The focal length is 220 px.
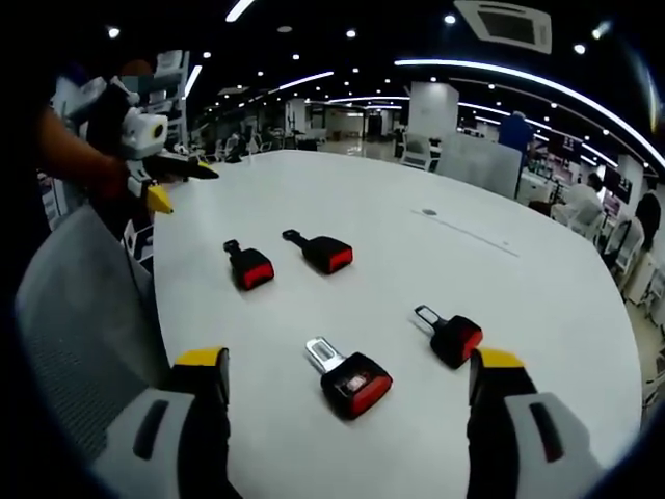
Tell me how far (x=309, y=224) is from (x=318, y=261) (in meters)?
0.15

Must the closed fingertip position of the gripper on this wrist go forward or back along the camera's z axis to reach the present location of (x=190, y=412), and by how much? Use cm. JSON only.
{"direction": "back", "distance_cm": 7.8}

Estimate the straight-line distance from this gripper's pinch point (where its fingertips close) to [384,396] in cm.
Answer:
8.3

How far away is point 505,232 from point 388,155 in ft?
16.74

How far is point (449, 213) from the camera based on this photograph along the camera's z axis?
0.53 meters

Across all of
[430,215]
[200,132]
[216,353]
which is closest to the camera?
[216,353]

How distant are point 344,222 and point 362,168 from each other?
63.0 cm

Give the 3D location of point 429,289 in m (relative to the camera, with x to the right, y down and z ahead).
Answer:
(0.124, 0.049, 0.284)

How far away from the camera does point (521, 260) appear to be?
348 mm

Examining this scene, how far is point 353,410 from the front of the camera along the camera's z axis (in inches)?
5.40

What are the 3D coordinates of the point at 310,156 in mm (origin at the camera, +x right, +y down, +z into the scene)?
(-194, -638, 1319)

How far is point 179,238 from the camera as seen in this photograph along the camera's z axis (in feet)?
1.31

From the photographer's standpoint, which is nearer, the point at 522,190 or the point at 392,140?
the point at 522,190

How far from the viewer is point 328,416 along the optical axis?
0.482 feet

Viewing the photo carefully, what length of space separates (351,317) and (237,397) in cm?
15.3

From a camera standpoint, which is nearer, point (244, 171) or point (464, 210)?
point (464, 210)

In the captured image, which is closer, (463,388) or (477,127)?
(463,388)

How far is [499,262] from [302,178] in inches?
27.65

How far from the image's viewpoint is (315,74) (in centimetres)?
451.4

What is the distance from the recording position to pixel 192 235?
40.9 centimetres

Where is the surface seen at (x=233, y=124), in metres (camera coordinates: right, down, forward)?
(-3.045, -3.717, 4.907)

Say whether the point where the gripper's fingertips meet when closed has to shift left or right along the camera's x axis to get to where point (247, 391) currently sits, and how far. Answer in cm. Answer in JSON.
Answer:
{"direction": "left", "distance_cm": 8.9}

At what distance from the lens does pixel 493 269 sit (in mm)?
320

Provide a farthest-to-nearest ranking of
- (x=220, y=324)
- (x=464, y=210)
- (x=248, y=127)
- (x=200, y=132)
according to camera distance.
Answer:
(x=248, y=127), (x=200, y=132), (x=464, y=210), (x=220, y=324)

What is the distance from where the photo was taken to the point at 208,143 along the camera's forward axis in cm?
466.5

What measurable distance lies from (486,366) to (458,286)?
0.24 m

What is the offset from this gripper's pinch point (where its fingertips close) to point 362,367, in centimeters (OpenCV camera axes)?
(1.4, 3.1, 3.6)
